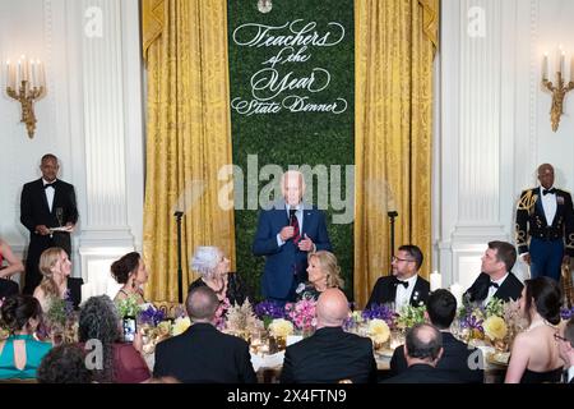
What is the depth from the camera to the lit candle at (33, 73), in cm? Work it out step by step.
Opposite edges: (32, 60), (33, 87)
Real size across the line of sight ≈ 25.5 cm
Size in pixels = √((33 − 32)² + (87 − 60)²) = 27 px
Focal length ≈ 930 px
Depth = focal length × real size ÷ size in pixels = 930 × 25.5 ÷ 27 = 878.3 cm
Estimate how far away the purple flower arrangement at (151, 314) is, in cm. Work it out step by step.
Opposite edges: (138, 316), (165, 316)
Real size across the line of sight ≈ 16.7 cm
Size in pixels = 165 − 138 = 27 px
Depth = focal length × real size ÷ size in pixels = 930 × 16.7 ÷ 27 = 575.2 cm
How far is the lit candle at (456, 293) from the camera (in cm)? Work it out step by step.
Opposite edges: (451, 284), (461, 304)
Real size across the line of sight ≈ 13.4 cm
Size in pixels = √((461 − 451)² + (304 − 284)²) = 22 px
Depth = focal length × real size ÷ size in pixels = 930 × 13.4 ÷ 22 = 566.5 cm
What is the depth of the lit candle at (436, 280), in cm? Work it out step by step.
Opposite edges: (435, 270), (436, 289)
Real size across the line of sight ≈ 11.9 cm
Size in pixels = √((436 − 435)² + (289 − 270)²) = 19 px
Depth = focal length × real size ÷ size in pixels = 930 × 11.9 ÷ 19 = 582.5 cm
